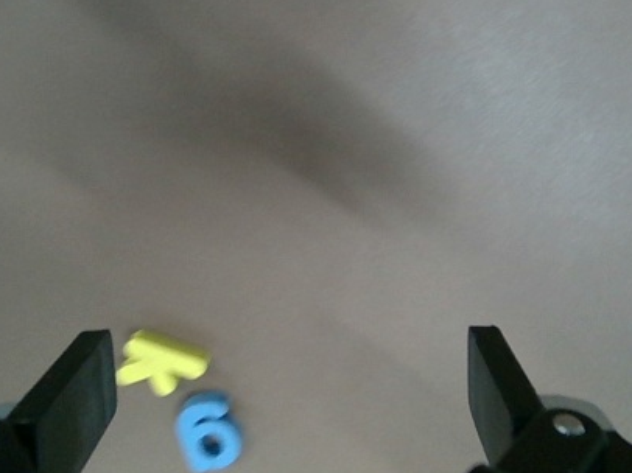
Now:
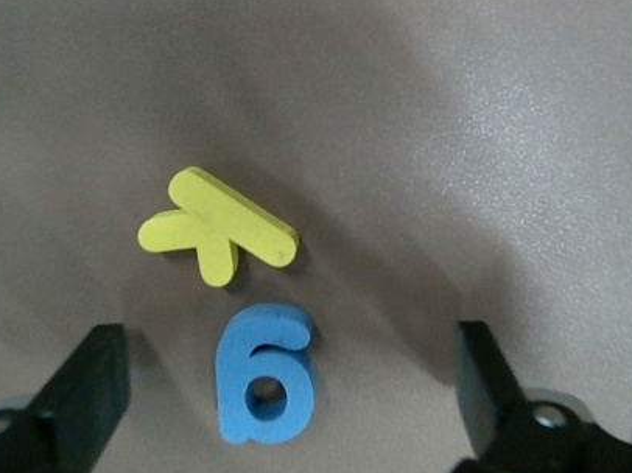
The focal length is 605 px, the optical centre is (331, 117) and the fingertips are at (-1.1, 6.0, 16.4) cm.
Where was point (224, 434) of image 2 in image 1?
[190, 469]
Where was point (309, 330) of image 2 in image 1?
[226, 404]
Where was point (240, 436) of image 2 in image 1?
[201, 468]
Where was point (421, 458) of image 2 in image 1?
[329, 469]
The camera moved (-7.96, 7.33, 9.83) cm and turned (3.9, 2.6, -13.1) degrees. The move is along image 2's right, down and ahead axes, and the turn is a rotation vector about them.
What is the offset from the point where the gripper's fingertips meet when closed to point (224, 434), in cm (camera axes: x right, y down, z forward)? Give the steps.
Match in image 1: (190, 469)
Lens distortion: small
Without the rotation = (190, 469) rotated by (-3.9, -2.6, 13.1) degrees = (69, 484)
Shift in x = 69 − 224 = -155 px
Pixels from centre = 69 − 331 = -262 px
Depth = (focal length × move right − pixels from centre × move ahead) ÷ shift = (605 × (-7.96) − (-262) × 9.83) ÷ (-155) = (-4815.8 − (-2575.46)) ÷ (-155) = -2240.34 ÷ (-155) = 14.5 cm
Right of the camera = (x − centre x) × depth ÷ focal length = (224 − 331) × 14.5 ÷ 605 = -2.6 cm
Down from the camera = (y − centre y) × depth ÷ focal length = (434 − 117) × 14.5 ÷ 605 = 7.6 cm
From the fingertips = (right, down, depth) − fingertips = (-2.6, 7.6, 14.5) − (-1.1, 6.0, 16.4) = (-1.5, 1.6, -1.9) cm
Between the fingers? maybe
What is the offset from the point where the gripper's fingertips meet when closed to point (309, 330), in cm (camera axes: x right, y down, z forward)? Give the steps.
Match in image 1: (226, 404)
Lens distortion: small
Without the rotation = (226, 404) rotated by (-3.9, -2.6, 13.1) degrees = (123, 423)
Shift in x = 123 − 309 = -186 px
Pixels from centre = 123 − 331 = -208 px
Depth = (focal length × move right − pixels from centre × move ahead) ÷ shift = (605 × (-7.96) − (-208) × 9.83) ÷ (-186) = (-4815.8 − (-2044.64)) ÷ (-186) = -2771.16 ÷ (-186) = 14.9 cm
Right of the camera = (x − centre x) × depth ÷ focal length = (309 − 331) × 14.9 ÷ 605 = -0.5 cm
Down from the camera = (y − centre y) × depth ÷ focal length = (330 − 117) × 14.9 ÷ 605 = 5.2 cm
From the fingertips = (right, down, depth) − fingertips = (-0.5, 5.2, 14.9) − (-1.1, 6.0, 16.4) = (0.6, -0.8, -1.5) cm
Between the fingers? yes
